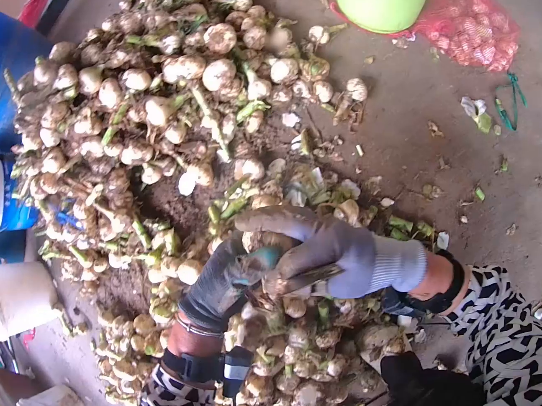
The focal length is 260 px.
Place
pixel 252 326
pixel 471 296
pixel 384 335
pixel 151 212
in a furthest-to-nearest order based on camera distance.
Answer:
pixel 151 212 → pixel 384 335 → pixel 252 326 → pixel 471 296

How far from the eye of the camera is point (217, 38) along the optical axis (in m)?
0.380

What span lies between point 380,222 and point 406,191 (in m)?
0.091

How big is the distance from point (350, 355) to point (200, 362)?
1.077 ft

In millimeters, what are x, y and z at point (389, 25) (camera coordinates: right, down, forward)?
(278, -408, 446)

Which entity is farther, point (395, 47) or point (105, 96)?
point (395, 47)

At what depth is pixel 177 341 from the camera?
10.18 inches

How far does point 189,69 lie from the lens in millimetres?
364

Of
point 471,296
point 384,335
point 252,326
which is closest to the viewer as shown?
point 471,296

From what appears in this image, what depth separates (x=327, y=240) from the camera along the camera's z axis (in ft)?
0.744

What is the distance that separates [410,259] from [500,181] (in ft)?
1.642

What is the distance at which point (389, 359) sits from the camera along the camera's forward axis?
1.421 ft

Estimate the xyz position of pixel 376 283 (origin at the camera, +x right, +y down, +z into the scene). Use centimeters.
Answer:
(9.8, 7.7, 22.0)

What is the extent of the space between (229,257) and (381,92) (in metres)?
0.477

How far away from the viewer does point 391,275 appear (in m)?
0.220

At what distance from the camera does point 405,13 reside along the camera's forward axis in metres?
0.401

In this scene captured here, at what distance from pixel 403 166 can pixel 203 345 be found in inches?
19.58

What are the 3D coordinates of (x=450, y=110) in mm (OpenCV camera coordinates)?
(427, -214, 475)

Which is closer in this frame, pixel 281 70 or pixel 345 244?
pixel 345 244

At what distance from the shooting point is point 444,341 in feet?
1.592

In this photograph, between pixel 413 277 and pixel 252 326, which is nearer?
pixel 413 277

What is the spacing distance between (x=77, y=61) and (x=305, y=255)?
51.7 centimetres

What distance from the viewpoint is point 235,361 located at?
0.266 metres
